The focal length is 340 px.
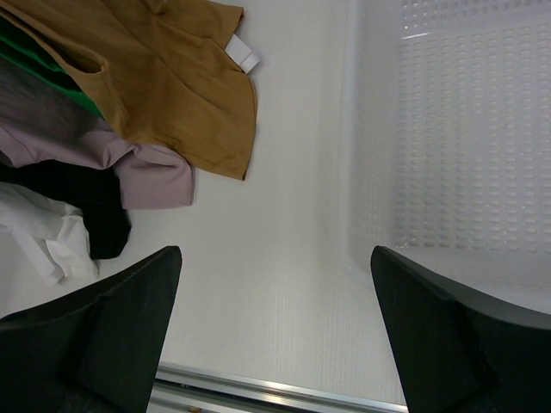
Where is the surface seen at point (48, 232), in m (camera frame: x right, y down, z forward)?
(-0.383, 0.037, 0.554)

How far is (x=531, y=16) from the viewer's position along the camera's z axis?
371 millimetres

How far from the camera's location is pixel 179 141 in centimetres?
51.2

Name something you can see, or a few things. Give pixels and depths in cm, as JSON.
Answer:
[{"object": "basket", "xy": [464, 128], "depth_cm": 38.2}]

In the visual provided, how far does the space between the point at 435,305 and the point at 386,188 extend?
1.072ft

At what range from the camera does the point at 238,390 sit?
0.43 meters

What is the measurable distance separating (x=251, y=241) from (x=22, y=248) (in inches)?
17.68

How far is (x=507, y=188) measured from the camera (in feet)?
1.17

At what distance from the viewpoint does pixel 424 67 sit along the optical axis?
1.344ft

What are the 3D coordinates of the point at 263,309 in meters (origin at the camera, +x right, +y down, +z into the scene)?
(-0.020, 0.128, 0.437)

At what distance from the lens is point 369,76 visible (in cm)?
36.6

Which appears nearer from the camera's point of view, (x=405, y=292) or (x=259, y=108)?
(x=405, y=292)

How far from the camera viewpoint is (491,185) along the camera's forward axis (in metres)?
0.36

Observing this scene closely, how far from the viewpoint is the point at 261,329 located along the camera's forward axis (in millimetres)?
433

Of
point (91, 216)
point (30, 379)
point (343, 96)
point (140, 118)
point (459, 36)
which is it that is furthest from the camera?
point (91, 216)

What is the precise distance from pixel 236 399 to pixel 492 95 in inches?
18.95

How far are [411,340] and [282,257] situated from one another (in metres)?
0.33

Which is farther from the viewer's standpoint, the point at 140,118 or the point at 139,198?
the point at 139,198
